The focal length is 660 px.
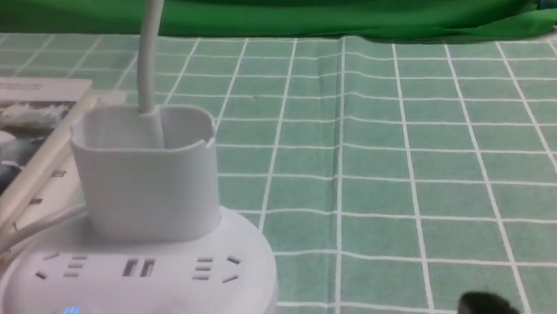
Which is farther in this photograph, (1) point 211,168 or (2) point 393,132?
(2) point 393,132

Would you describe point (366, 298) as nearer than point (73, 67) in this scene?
Yes

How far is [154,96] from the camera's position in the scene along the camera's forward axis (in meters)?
0.332

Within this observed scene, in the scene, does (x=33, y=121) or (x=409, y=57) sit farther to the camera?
(x=409, y=57)

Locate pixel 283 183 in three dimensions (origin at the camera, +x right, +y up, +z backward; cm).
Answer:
(0.3, -1.8, -44.4)

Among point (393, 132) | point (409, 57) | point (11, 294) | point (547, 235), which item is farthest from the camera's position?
point (409, 57)

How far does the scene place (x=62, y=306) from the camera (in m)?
0.294

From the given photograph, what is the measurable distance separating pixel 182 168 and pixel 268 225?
0.334 feet

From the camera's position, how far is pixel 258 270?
0.318 meters

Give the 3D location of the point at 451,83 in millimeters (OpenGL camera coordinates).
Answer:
(150, 64, -572)

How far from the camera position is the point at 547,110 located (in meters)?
0.528

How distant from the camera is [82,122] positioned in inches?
13.13

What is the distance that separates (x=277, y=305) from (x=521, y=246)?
0.151 metres

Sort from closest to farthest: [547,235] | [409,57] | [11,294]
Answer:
[11,294] < [547,235] < [409,57]

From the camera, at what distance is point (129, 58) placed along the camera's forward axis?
655mm

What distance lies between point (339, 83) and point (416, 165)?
0.133 m

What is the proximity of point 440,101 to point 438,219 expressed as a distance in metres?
0.164

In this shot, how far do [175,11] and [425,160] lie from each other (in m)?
0.325

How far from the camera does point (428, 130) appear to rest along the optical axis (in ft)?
1.656

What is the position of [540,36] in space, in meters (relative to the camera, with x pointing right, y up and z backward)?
(0.260, 0.119, -0.654)

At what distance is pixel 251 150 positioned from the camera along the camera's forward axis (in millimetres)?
480

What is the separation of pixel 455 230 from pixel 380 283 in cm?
7.1

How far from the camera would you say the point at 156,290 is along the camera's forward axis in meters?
0.305
